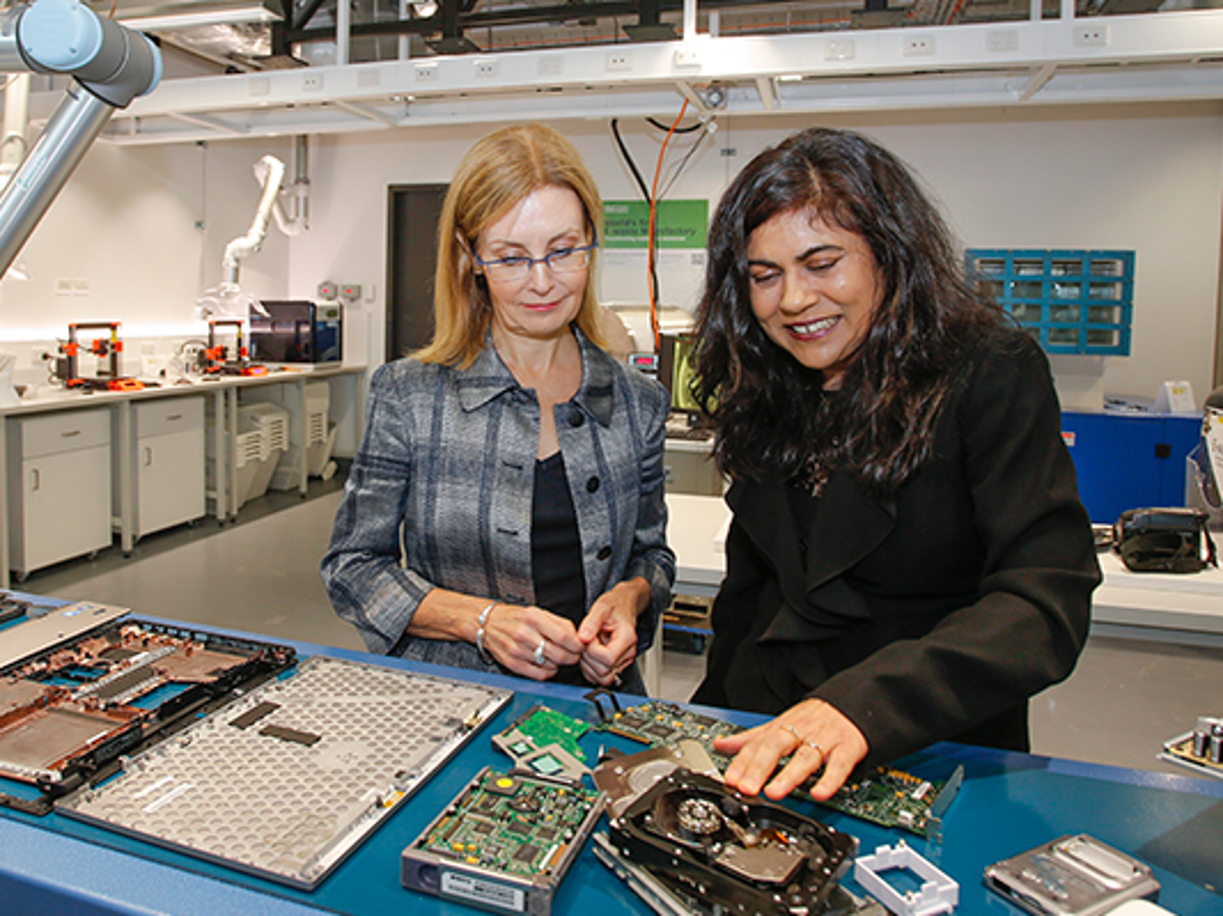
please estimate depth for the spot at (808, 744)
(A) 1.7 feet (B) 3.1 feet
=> B
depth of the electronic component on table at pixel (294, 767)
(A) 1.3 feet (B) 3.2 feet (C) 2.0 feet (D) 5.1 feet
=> B
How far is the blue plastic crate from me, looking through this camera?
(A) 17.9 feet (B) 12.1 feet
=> B
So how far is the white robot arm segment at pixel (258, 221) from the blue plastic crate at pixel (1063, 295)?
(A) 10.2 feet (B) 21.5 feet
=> A
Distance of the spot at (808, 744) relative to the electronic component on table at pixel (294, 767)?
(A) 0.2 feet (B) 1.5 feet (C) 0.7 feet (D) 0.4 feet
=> B
